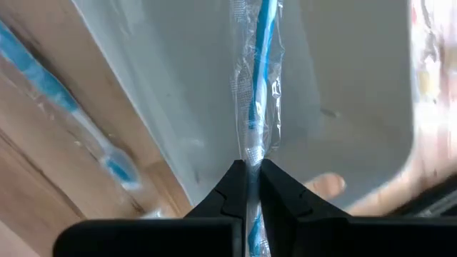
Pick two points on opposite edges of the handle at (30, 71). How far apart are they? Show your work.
Actual span ≈ 1.1 cm
Opposite edges: (26, 76), (39, 63)
Span in the image = √((39 − 26)² + (76 − 63)²) = 18 px
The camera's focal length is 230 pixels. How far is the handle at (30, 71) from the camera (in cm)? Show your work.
Distance = focal length × actual span ÷ span in the image = 230 × 1.1 ÷ 18 = 14.1 cm
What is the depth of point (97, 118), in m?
0.16
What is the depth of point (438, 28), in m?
0.22
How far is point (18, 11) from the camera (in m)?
0.13
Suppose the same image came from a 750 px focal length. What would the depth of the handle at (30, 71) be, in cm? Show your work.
Distance = focal length × actual span ÷ span in the image = 750 × 1.1 ÷ 18 = 45.8 cm
